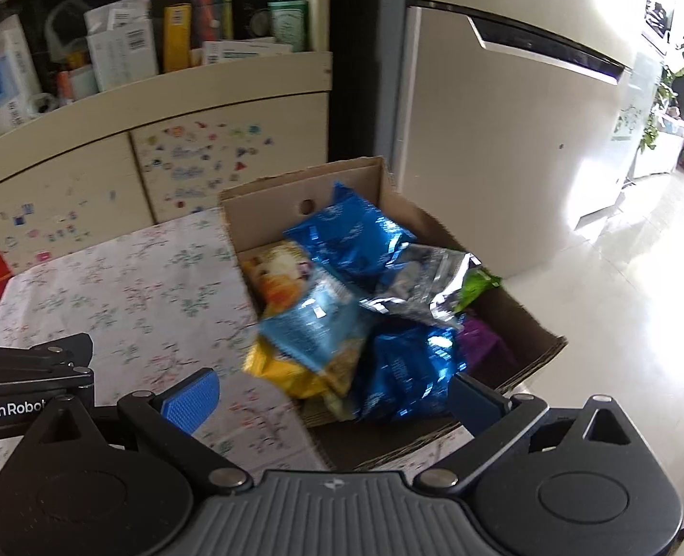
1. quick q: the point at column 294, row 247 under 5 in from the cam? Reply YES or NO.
NO.
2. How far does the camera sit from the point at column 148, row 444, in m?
0.065 m.
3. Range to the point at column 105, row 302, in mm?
330 mm.
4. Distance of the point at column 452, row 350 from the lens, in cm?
21.3 cm.
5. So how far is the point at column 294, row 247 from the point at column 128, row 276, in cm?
21.9 cm.
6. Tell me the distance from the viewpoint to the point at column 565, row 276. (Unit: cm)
84.4 cm.
